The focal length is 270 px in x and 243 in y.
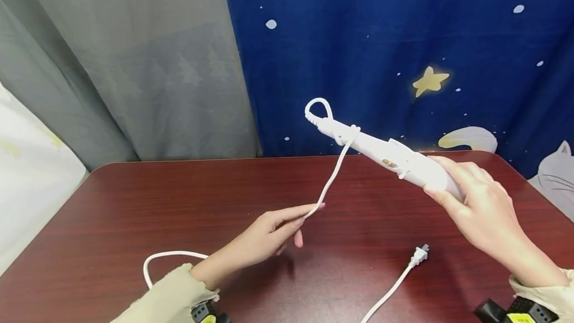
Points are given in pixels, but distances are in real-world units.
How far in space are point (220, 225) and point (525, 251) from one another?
43.9cm

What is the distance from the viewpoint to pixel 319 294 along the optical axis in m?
0.395

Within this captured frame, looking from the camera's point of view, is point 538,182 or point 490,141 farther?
point 490,141

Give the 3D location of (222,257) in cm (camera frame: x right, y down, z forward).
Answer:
(-7.6, 12.6, 32.1)

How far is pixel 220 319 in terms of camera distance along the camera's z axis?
0.323 m

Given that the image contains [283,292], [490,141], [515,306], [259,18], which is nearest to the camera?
[515,306]

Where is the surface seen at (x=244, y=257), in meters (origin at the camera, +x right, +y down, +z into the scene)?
(-0.051, 0.128, 0.325)

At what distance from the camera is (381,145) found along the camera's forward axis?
1.106 ft

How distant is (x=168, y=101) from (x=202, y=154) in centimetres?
16.5

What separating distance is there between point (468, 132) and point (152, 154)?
777 millimetres

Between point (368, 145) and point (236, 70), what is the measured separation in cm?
31.3

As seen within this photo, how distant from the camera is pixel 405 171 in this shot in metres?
0.322

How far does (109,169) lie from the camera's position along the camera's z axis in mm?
653

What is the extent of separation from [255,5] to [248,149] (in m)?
0.341

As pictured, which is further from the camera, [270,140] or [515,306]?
[270,140]

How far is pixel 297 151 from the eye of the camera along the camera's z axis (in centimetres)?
65.8

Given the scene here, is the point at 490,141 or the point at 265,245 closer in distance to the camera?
the point at 265,245

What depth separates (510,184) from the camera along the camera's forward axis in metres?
0.564

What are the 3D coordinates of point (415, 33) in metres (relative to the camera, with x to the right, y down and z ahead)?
(0.227, -0.251, 0.450)

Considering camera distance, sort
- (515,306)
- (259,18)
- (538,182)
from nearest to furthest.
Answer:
(515,306)
(259,18)
(538,182)

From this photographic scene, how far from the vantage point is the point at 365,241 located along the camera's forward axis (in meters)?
0.461

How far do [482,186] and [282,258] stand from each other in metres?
0.317

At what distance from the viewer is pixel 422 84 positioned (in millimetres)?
529
